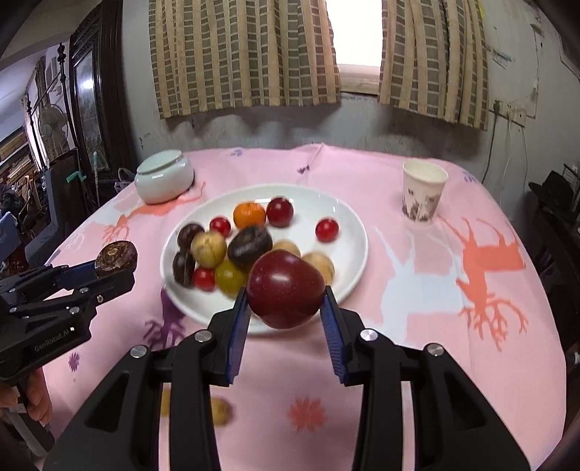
Report the point-to-point distance between the spot at pixel (x=192, y=135) and the red plum at (x=286, y=290).
A: 1.92 m
B: 1.25 m
C: 2.94 m
Answer:
B
Along the viewing direction, how far away is the red plum at (x=286, y=290)?
A: 0.05 m
B: 0.10 m
Answer:
B
So how far away from us is the white plate at (x=349, y=223) in this picture?
A: 0.29 m
B: 0.12 m
C: 0.19 m
Answer:
A
please estimate depth for the spot at pixel (x=192, y=135)
A: 0.50 m
B: 2.29 m
C: 4.90 m
D: 1.07 m
Answer:
D
What distance is the spot at pixel (x=351, y=194) from the camera at?
A: 0.38 m
B: 0.20 m
C: 0.11 m
Answer:
A
The spot at pixel (x=114, y=312) or the spot at pixel (x=246, y=93): which one is farther away from the camera?
A: the spot at pixel (x=246, y=93)
B: the spot at pixel (x=114, y=312)
Answer:
A
Who's closer to the camera, the spot at pixel (x=392, y=257) or the spot at pixel (x=113, y=177)?
A: the spot at pixel (x=392, y=257)
B: the spot at pixel (x=113, y=177)
Answer:
A
From the camera, how far is the spot at pixel (x=114, y=136)?
A: 0.98 m
B: 2.01 m
Answer:
A
